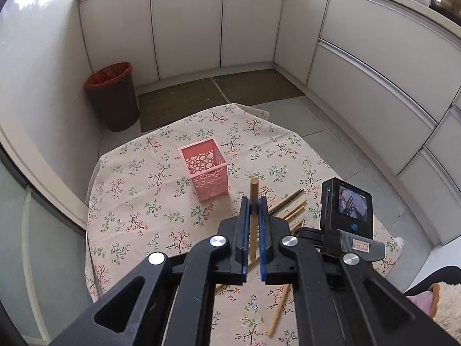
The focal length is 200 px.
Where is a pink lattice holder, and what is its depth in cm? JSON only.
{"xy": [204, 160], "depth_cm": 40.3}
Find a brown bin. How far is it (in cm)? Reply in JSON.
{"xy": [109, 88], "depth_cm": 65.6}
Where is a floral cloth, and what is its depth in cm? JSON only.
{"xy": [144, 205], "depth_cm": 37.2}
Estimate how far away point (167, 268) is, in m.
0.062
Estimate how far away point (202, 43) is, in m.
1.006
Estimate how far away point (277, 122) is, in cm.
100.5
